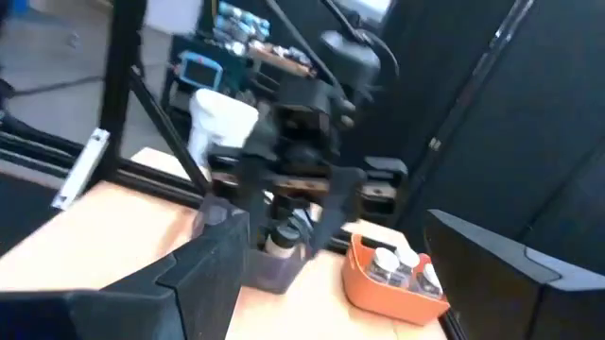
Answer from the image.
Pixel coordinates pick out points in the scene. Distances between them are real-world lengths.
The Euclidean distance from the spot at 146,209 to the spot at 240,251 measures 1.8 ft.
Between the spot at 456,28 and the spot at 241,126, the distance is 4.7 ft.
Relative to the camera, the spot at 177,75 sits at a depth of 8.1 ft.
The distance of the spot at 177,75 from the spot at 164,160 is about 6.5 ft.
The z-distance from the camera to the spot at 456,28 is 4.1 ft.
